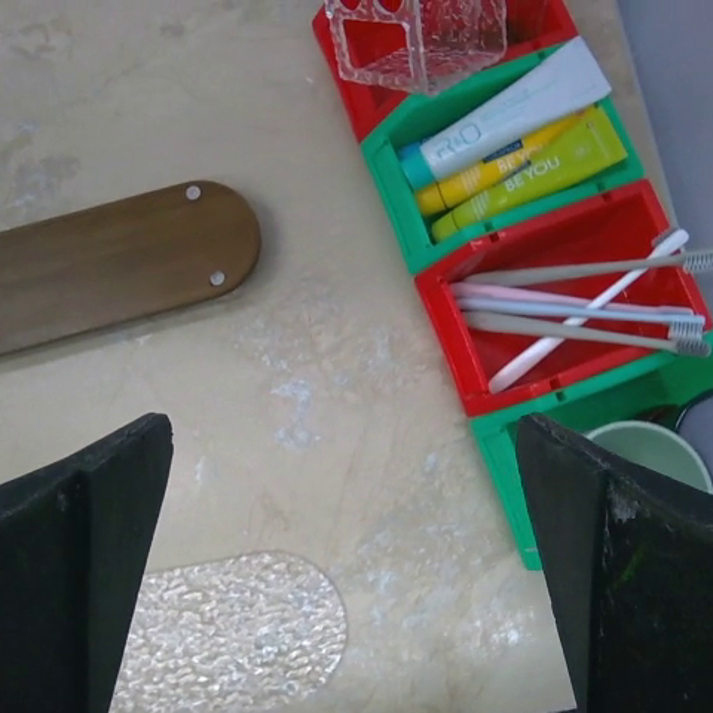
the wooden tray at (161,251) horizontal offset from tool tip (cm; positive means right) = -15.0
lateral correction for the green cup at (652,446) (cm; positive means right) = 19.0
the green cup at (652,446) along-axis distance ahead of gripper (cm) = 10.3
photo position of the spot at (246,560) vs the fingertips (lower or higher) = lower
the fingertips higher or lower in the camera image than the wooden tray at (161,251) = lower
